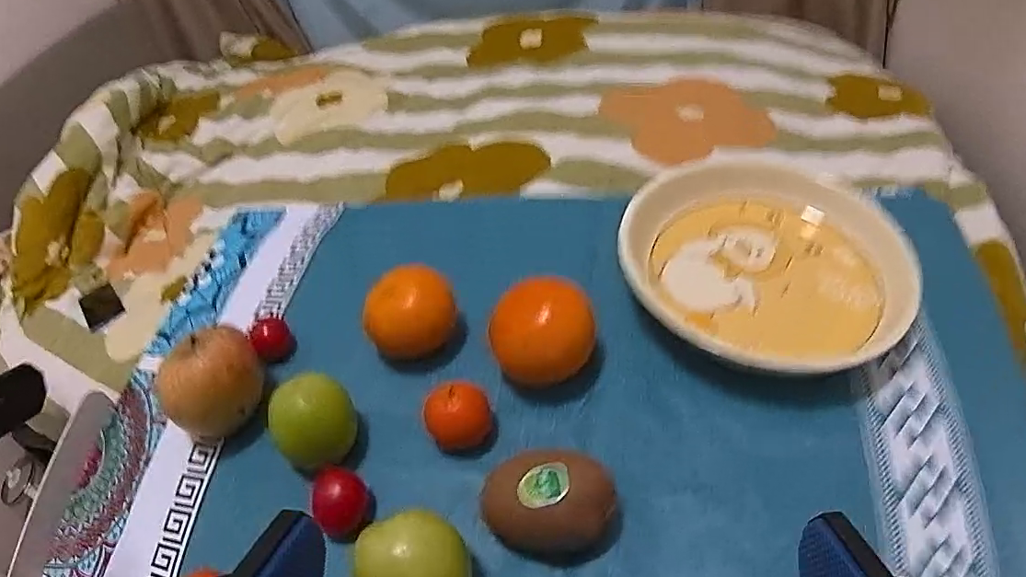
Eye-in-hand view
Sliding the russet apple at (x=208, y=380) straight sideways in the image until it meets the small mandarin at (x=456, y=414), which direction would it travel: right or left? right
Coming at the small mandarin at (x=456, y=414) from the side opposite the russet apple at (x=208, y=380): is that the right or left in the camera image? right
Asked to hand over the left-hand one of the two as seen in the picture, which would you give, the small red fruit at (x=339, y=501) or the kiwi at (x=548, y=500)? the small red fruit
Facing the same way as the lens, would the bowl at (x=907, y=293) be off to your right or left? right
Scanning this photo from bottom to top, which of the kiwi at (x=548, y=500) or the russet apple at (x=208, y=380) do you reach last? the russet apple
